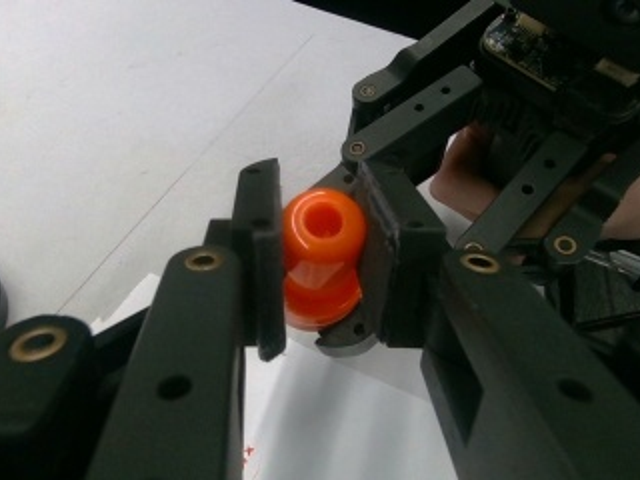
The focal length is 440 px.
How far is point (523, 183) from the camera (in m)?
0.117
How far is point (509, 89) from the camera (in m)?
0.133
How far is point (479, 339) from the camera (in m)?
0.061
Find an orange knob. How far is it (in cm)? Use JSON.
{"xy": [325, 229], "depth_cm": 10.1}
